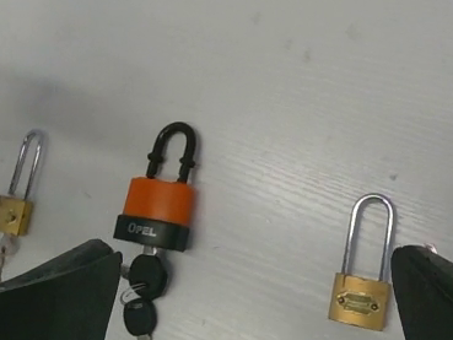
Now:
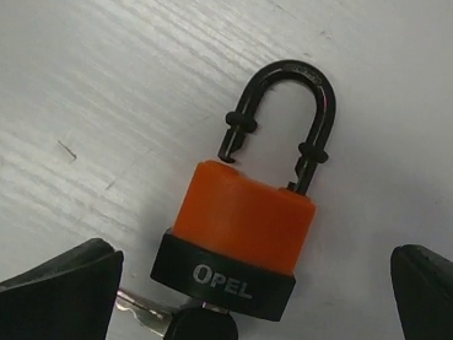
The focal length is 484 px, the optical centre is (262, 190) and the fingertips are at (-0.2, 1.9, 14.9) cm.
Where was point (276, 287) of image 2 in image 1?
[177, 232]
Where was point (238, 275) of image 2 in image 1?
[149, 225]
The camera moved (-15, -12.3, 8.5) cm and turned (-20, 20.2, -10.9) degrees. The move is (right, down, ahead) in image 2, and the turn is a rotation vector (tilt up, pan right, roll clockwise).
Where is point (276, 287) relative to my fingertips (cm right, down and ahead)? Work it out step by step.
Same point in image 1: (177, 232)
Lens distortion: small
Without the rotation = (177, 232) rotated by (20, -20.2, 10.9) degrees = (-18, 13)
Parallax in x = -18 − 276 = -294 px
Pixels from centre = -18 − 262 = -280 px
Depth = (focal length × move right − pixels from centre × move ahead) / parallax = (484 × (-15) − (-280) × 8.5) / (-294) = (-7260 − (-2380)) / (-294) = -4880 / (-294) = 16.6 cm
Right of the camera = (x − centre x) × depth / focal length = (276 − 262) × 16.6 / 484 = 0.5 cm
Down from the camera = (y − centre y) × depth / focal length = (287 − 190) × 16.6 / 484 = 3.3 cm
From the fingertips = (right, down, depth) − fingertips = (0.5, 3.3, 16.6) − (-0.2, 1.9, 14.9) = (0.7, 1.4, 1.7) cm
Between the fingers? no
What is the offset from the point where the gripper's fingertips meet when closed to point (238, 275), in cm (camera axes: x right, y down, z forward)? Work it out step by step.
Same point in image 1: (149, 225)
Lens distortion: small
Without the rotation = (149, 225) rotated by (20, -20.2, 10.9) degrees = (-56, -4)
Parallax in x = -56 − 238 = -294 px
Pixels from centre = -56 − 262 = -318 px
Depth = (focal length × move right − pixels from centre × move ahead) / parallax = (484 × (-15) − (-318) × 8.5) / (-294) = (-7260 − (-2703)) / (-294) = -4557 / (-294) = 15.5 cm
Right of the camera = (x − centre x) × depth / focal length = (238 − 262) × 15.5 / 484 = -0.8 cm
Down from the camera = (y − centre y) × depth / focal length = (275 − 190) × 15.5 / 484 = 2.7 cm
From the fingertips = (right, down, depth) − fingertips = (-0.8, 2.7, 15.5) − (-0.2, 1.9, 14.9) = (-0.6, 0.8, 0.6) cm
Between the fingers? maybe
